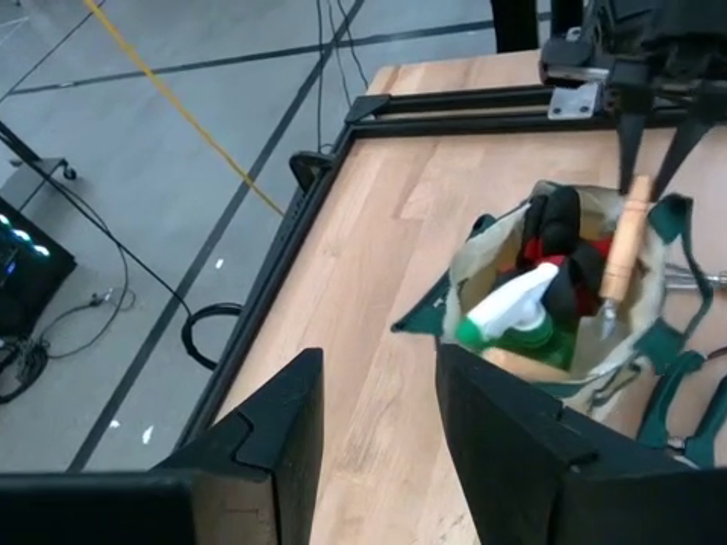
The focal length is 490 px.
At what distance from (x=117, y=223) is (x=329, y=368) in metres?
2.24

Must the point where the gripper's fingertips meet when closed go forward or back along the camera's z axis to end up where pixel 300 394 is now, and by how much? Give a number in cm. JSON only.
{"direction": "back", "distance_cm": 3.1}

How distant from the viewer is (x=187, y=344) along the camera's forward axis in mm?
1564

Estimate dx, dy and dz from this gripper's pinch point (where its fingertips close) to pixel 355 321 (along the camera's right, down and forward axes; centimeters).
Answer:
(-1.3, 3.7, 45.9)

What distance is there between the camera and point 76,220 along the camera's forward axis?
2550 mm

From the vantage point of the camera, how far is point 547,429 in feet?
0.23

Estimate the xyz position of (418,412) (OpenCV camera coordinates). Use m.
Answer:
(0.053, 0.137, 0.483)

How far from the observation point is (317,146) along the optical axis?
7.342 feet

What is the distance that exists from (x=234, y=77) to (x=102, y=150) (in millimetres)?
937

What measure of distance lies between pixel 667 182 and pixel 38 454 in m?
2.04

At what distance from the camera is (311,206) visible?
69.4 cm

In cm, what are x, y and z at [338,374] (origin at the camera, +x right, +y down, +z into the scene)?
(-2.8, 11.2, 53.4)

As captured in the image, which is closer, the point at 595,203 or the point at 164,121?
the point at 595,203

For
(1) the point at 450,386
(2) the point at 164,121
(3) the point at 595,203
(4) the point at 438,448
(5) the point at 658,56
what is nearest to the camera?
(1) the point at 450,386

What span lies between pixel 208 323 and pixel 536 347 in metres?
1.53

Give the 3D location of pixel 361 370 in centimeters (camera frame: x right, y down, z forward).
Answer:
(-0.4, 10.6, 53.0)

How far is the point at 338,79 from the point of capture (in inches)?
99.52

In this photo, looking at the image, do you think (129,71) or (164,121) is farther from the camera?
(129,71)

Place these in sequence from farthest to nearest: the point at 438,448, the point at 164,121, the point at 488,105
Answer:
1. the point at 164,121
2. the point at 488,105
3. the point at 438,448

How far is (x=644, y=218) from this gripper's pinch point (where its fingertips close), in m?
0.32

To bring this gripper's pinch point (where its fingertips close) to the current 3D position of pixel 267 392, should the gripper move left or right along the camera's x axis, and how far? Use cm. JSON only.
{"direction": "left", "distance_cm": 1.8}

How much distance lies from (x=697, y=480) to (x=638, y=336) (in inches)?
13.18

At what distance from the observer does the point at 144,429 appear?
5.232 feet

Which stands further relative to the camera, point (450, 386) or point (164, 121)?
point (164, 121)

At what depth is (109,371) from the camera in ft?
5.94

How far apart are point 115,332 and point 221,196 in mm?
769

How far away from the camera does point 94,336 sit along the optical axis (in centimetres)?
196.0
